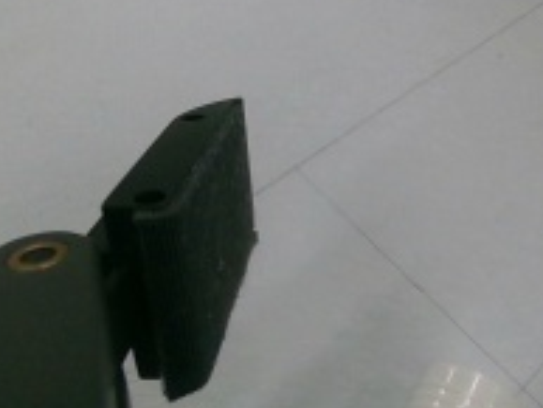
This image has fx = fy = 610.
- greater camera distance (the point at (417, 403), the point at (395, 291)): the point at (395, 291)
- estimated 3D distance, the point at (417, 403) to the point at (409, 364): 2.6 cm
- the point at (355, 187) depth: 18.8 cm
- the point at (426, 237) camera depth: 17.8 cm
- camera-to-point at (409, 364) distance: 15.8 cm
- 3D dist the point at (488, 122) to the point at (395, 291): 7.4 cm
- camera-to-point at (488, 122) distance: 20.2 cm
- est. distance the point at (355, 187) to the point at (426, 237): 2.7 cm
